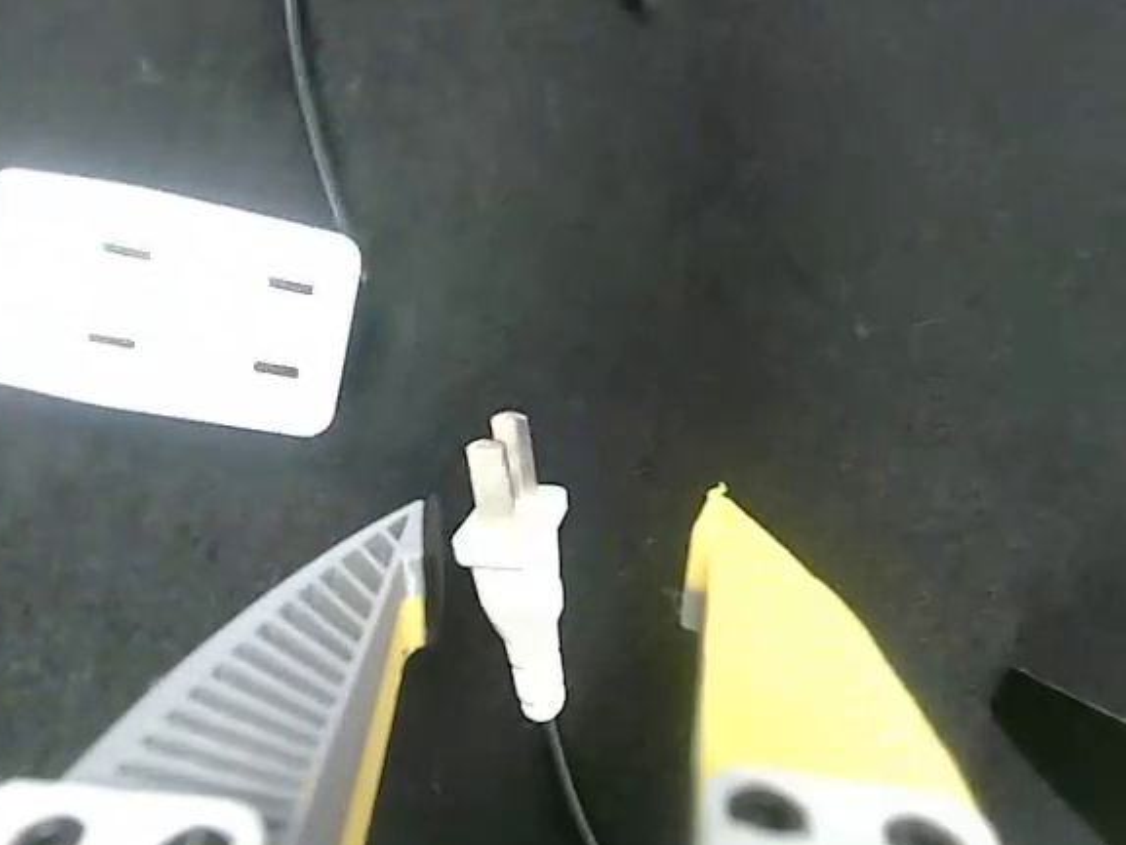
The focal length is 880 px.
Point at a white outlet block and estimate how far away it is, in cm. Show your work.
Position in the image: (151, 326)
Endpoints: (110, 406), (151, 189)
Apparent size = sqrt((151 - 110)^2 + (406 - 189)^2) = 221 px
Actual size: about 3.0 cm
Distance = focal length * actual size / apparent size = 880 * 3.0 / 221 = 11.9 cm
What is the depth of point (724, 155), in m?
0.17
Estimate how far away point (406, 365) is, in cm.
15.2
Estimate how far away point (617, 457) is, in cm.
16.6
